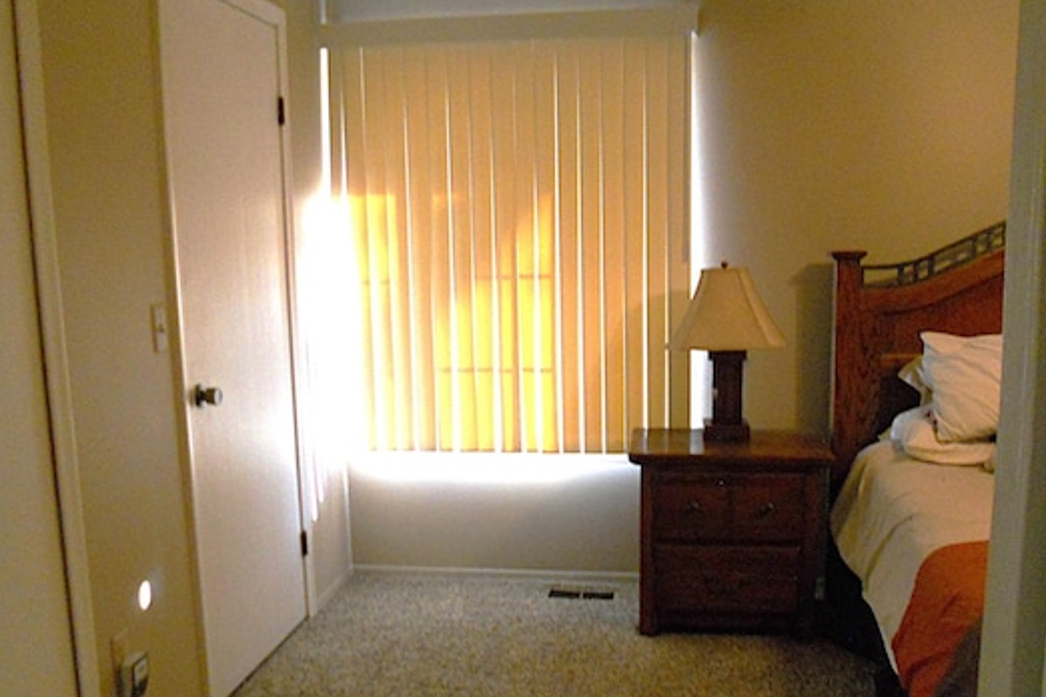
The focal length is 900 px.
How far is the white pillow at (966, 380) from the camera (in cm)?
282.4
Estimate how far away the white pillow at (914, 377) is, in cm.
313.1
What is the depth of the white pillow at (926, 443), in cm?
280.6
